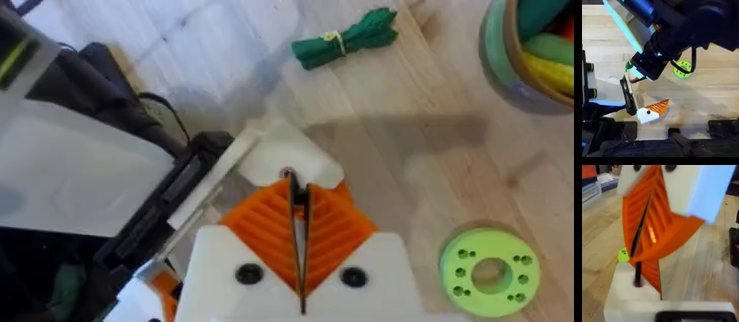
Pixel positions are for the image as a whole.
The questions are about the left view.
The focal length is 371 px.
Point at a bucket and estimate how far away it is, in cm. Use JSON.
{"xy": [536, 55], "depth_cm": 27.8}
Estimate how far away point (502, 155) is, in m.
0.361
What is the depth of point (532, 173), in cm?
35.9
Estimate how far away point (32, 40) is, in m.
0.124
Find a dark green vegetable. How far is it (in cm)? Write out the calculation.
Location: (348, 40)
Endpoints: (295, 54), (392, 23)
Apparent size = sqrt((392 - 295)^2 + (54 - 23)^2) = 102 px
True size ≈ 9.4 cm
Distance from the camera = focal length * true size / apparent size = 371 * 9.4 / 102 = 34.2 cm
